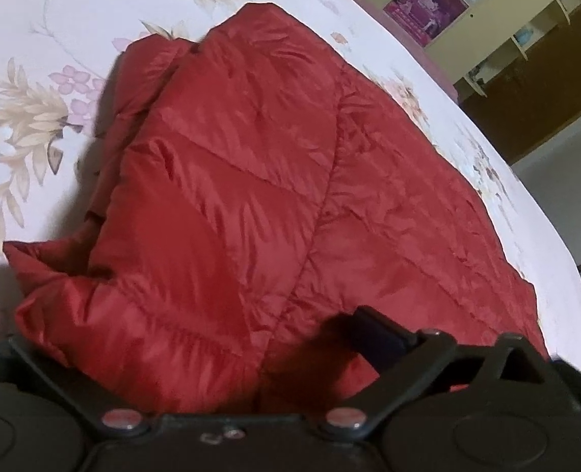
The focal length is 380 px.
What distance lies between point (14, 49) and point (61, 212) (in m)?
0.103

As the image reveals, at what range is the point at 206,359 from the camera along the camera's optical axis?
105 millimetres

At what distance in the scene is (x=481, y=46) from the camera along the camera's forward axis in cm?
214.0

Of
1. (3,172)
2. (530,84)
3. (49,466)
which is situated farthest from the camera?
(530,84)

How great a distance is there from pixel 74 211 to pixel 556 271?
0.903 metres

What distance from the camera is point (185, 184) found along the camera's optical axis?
0.119 metres

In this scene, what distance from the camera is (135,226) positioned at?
9.8 centimetres

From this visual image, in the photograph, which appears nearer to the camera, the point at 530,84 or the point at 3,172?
the point at 3,172

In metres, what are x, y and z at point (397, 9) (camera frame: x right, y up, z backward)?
(0.758, 1.468, -2.125)

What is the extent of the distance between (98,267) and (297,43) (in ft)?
0.675

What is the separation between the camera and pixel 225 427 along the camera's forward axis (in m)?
0.061

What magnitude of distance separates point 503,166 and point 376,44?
40.9 cm

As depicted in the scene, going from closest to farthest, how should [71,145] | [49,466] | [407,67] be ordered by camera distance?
[49,466]
[71,145]
[407,67]

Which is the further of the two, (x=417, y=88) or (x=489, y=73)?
(x=489, y=73)

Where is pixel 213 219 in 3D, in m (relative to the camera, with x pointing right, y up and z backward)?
(-0.025, 0.005, -0.123)

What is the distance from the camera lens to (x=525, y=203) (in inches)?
28.55

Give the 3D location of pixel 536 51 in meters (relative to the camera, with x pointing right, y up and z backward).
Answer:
(2.072, 1.431, -2.346)

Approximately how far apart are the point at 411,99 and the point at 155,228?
486 millimetres

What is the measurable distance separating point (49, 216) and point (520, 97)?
3497mm

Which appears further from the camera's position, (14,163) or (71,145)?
(71,145)

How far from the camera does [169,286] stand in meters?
0.099

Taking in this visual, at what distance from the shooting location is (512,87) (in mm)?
2636

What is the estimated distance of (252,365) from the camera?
0.389ft
